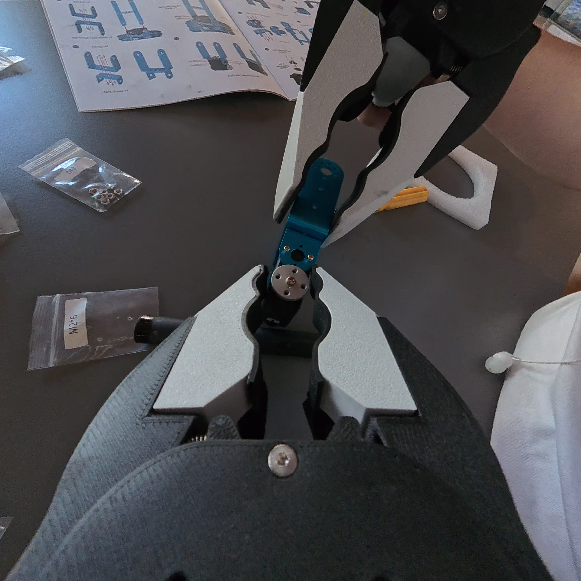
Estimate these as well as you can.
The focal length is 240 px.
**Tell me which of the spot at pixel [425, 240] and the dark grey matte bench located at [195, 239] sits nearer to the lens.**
Going with the dark grey matte bench located at [195, 239].

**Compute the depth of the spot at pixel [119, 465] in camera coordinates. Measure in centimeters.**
Somewhere near 5 cm.

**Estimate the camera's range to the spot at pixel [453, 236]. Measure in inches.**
It's roughly 10 in from the lens.

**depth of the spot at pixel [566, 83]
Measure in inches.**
Around 7 in.

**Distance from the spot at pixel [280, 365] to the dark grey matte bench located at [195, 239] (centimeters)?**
It comes to 11 cm.

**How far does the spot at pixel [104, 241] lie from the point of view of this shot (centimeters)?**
17 cm or so.

